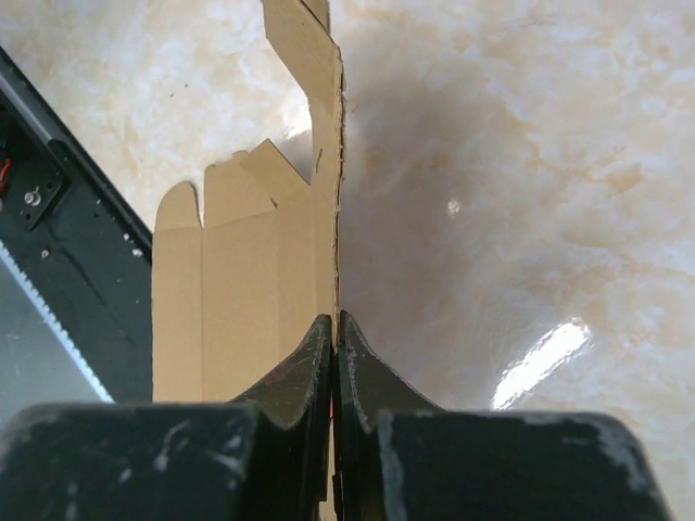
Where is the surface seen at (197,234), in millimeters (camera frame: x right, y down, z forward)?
(-123, -24, 347)

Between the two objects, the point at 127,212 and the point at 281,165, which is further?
the point at 127,212

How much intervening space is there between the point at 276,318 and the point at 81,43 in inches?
12.26

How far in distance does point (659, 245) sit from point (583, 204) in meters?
0.05

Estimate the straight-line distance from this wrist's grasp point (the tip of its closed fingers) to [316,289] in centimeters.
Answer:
16.3

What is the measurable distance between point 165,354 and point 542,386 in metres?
0.29

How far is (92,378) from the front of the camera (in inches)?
15.26

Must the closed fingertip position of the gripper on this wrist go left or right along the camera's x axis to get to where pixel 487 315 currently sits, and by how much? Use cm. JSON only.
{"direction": "right", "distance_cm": 9.8}

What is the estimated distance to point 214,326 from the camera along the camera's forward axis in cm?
34.1

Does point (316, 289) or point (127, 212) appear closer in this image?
point (316, 289)

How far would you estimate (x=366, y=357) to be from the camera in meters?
0.10

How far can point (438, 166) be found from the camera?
0.29m

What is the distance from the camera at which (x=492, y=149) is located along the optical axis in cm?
28.0

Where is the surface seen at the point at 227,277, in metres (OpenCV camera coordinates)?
(-0.095, 0.010, 0.336)

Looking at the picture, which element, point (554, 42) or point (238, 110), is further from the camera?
point (238, 110)

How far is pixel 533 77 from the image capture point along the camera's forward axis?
0.27 metres

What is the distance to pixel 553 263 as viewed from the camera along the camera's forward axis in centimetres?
27.2

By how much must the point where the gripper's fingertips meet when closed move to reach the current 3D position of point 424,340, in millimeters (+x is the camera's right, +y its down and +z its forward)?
(58, 33, 151)

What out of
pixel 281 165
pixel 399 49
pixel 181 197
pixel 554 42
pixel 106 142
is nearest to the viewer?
pixel 554 42

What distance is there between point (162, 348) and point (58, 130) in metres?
0.23

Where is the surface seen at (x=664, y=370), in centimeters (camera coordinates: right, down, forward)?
(19.3, 6.5, 25.6)

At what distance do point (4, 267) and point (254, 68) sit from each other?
1.052 feet

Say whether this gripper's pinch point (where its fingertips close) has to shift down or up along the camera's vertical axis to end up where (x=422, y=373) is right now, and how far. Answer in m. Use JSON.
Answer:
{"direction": "down", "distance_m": 0.058}

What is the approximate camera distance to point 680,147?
0.25 metres

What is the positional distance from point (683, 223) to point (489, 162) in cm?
11.8

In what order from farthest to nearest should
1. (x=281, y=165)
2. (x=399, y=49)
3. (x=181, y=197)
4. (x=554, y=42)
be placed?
(x=181, y=197) > (x=281, y=165) > (x=399, y=49) > (x=554, y=42)

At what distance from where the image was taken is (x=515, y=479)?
0.03 meters
